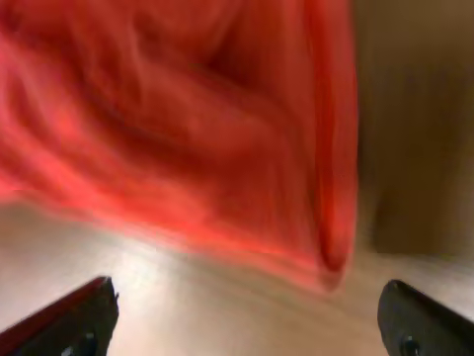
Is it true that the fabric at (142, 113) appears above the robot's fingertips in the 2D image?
yes

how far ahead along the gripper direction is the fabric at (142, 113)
6.9 cm

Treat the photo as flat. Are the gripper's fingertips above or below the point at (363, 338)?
above

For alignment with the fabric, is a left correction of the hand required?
yes

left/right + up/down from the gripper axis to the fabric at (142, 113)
left 4.7 cm, then up 3.8 cm

